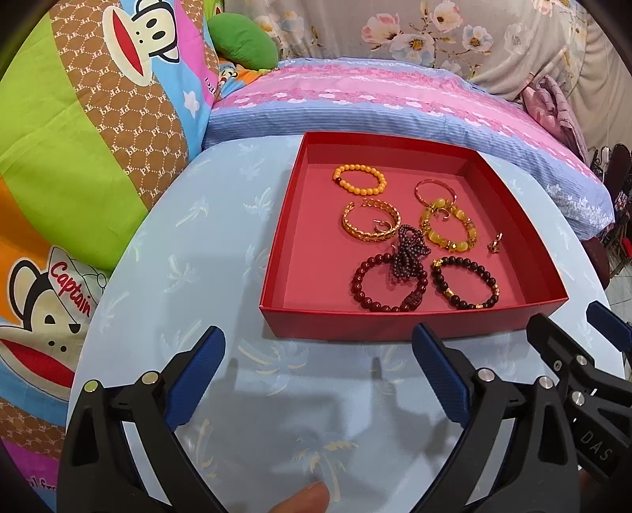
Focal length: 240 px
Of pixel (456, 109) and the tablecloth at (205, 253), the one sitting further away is pixel (456, 109).
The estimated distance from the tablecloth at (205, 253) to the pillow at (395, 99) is 517 millimeters.
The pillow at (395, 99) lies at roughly 454 millimeters from the camera.
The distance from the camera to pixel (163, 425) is 45 millimeters.
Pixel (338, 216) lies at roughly 246 millimeters from the camera.
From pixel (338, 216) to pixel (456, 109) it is 512 millimeters.
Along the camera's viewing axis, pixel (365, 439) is 121 millimeters out.
